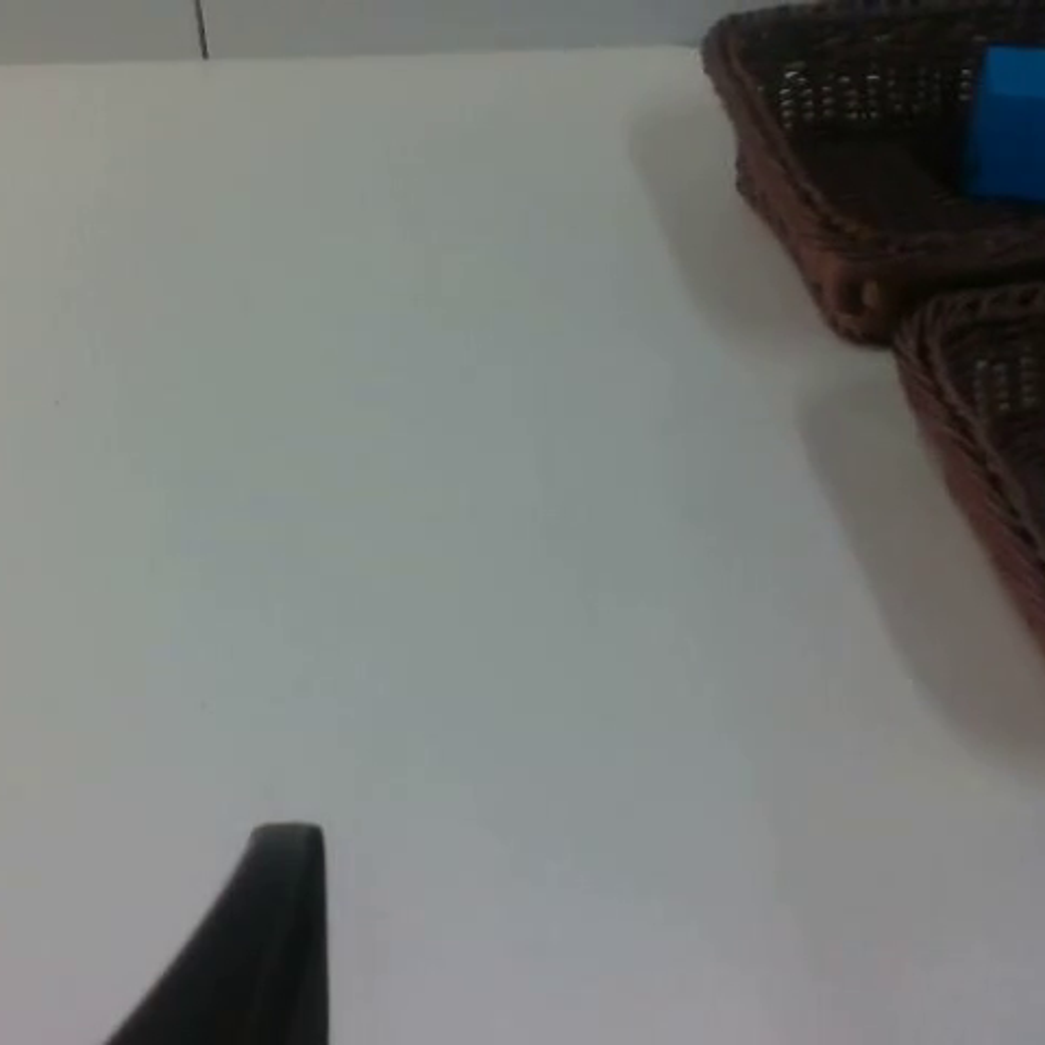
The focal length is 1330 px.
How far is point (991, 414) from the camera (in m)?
0.524
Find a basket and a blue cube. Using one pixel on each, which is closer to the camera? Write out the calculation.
Basket: pixel (845, 96), depth ≈ 64.7 cm
Blue cube: pixel (1011, 120), depth ≈ 58.7 cm
Compare the depths: 58.7 < 64.7
Answer: blue cube
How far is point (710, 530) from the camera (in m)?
0.520
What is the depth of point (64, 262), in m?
0.640
